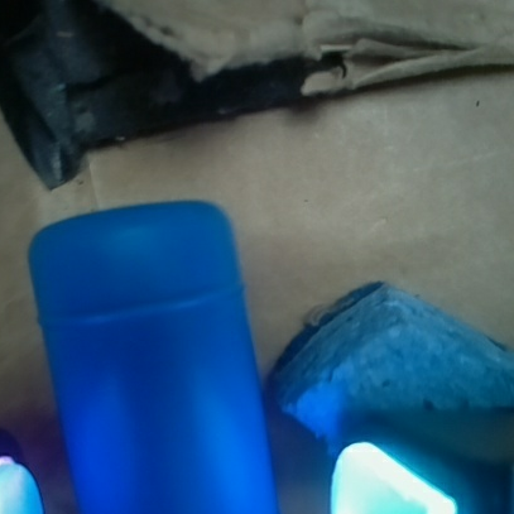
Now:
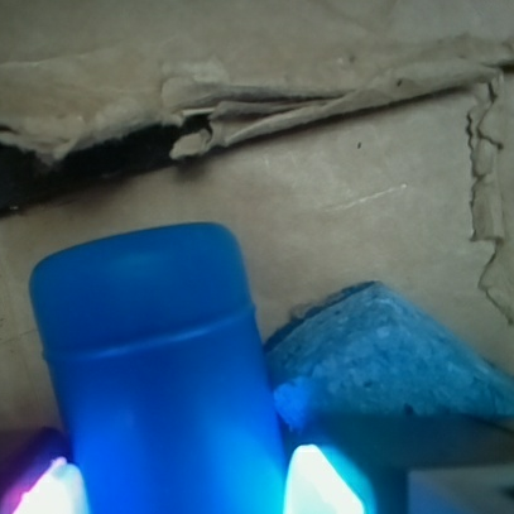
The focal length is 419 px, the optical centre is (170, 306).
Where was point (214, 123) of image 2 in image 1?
[348, 61]
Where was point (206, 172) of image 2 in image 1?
[320, 117]
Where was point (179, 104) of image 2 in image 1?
[320, 37]
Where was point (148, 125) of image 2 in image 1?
[292, 54]
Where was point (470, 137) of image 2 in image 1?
out of view
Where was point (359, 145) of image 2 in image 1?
[477, 103]
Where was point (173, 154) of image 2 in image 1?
[305, 90]
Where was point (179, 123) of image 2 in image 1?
[318, 56]
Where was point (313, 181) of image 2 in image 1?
[430, 134]
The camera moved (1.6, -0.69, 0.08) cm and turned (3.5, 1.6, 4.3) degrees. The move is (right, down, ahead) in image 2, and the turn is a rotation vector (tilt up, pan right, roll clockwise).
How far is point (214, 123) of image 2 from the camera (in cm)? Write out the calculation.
In image 1: (348, 61)
Lens distortion: too large to triangulate
Depth by eye ≈ 6.5 cm
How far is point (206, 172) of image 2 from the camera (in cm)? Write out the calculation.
In image 1: (320, 117)
Lens distortion: small
With the camera's turn undone = (320, 117) rotated by (-3.5, -1.6, -4.3) degrees = (290, 139)
Parallax in x = 290 - 206 = 84 px
Pixels from centre = 290 - 170 = 120 px
Depth = (focal length · move right - pixels from centre · move ahead) / parallax = (419 · 1.6 - 120 · 0.08) / 84 = (670.4 - 9.6) / 84 = 660.8 / 84 = 7.9 cm
